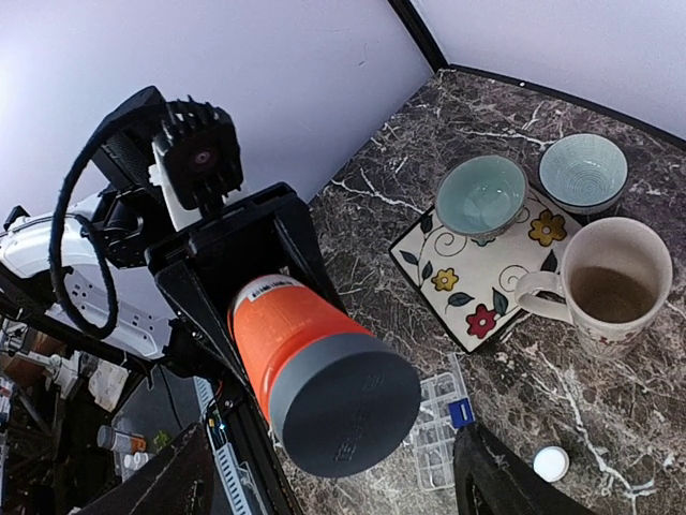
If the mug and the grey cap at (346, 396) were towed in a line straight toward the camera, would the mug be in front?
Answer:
no
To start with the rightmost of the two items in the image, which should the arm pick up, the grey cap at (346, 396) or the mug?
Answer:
the mug
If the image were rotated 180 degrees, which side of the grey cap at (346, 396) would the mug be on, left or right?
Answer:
left
